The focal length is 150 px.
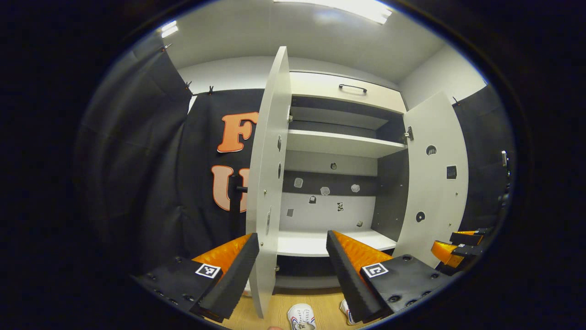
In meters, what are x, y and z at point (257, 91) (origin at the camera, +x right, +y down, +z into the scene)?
(-0.243, -0.578, 0.863)

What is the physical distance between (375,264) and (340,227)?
67.2 cm

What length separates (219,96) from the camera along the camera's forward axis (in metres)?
0.850

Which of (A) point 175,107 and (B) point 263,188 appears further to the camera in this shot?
(A) point 175,107

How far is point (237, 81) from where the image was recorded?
2.906 feet

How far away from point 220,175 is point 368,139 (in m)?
0.802

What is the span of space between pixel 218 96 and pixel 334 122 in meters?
0.832

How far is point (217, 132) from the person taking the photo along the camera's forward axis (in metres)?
0.825

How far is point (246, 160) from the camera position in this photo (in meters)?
0.815

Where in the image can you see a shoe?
[302, 317]

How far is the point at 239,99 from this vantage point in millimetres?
852

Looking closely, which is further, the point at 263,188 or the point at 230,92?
the point at 230,92

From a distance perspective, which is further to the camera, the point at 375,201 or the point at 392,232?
the point at 375,201

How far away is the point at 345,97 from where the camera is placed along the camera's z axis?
19.31 inches

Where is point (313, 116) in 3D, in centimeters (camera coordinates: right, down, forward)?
(9.8, -27.4, 66.3)

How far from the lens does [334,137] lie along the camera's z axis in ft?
1.522

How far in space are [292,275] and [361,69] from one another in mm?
1753

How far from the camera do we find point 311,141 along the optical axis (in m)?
0.534
